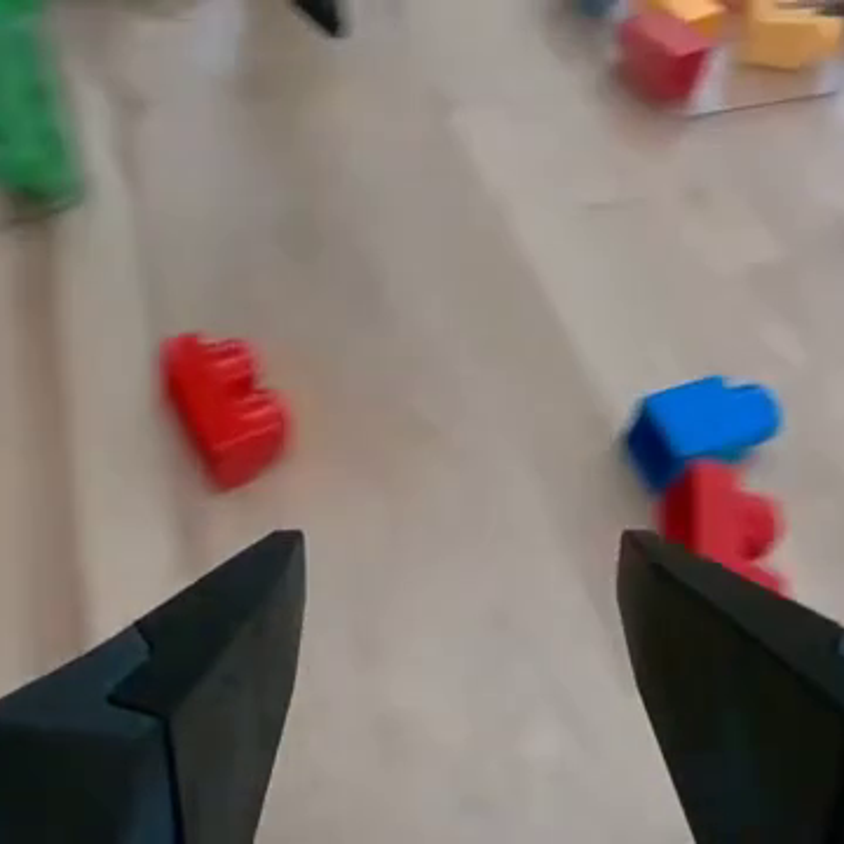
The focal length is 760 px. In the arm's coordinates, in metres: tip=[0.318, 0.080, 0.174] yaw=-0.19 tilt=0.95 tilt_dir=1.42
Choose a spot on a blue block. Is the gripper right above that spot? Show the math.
Blue block: at (699, 420)
Going straight down, the gripper lands at: (452, 775)
Gap right in the image: about 0.106 m
Gap up in the image: about 0.128 m
Image right, in the arm's axes = (cos(yaw), sin(yaw)) = (cos(-0.19), sin(-0.19)) = (0.982, -0.189)
Image up, in the arm's axes = (-sin(yaw), cos(yaw)) = (0.189, 0.982)
Move = gap right * image right + gap up * image up = 0.106 * (0.982, -0.189) + 0.128 * (0.189, 0.982) = (0.128, 0.106) m
New position = tip + move = (0.318, 0.080) + (0.128, 0.106) = (0.446, 0.186) m
Length of the move = sqrt(0.128^2 + 0.106^2) = 0.166 m
Lined up (within 0.02 m)? 0.166 >= 0.02, so no
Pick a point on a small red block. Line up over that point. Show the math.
Small red block: at (662, 48)
Going straight down, the gripper lands at: (452, 775)
Gap right in the image: about 0.143 m
Gap up in the image: about 0.395 m
Image right, in the arm's axes = (cos(yaw), sin(yaw)) = (cos(-0.19), sin(-0.19)) = (0.982, -0.189)
Image up, in the arm's axes = (-sin(yaw), cos(yaw)) = (0.189, 0.982)
Move = gap right * image right + gap up * image up = 0.143 * (0.982, -0.189) + 0.395 * (0.189, 0.982) = (0.215, 0.361) m
New position = tip + move = (0.318, 0.080) + (0.215, 0.361) = (0.533, 0.441) m
Length of the move = sqrt(0.215^2 + 0.361^2) = 0.420 m
Lined up before moving (within 0.02 m)? 0.420 >= 0.02, so no
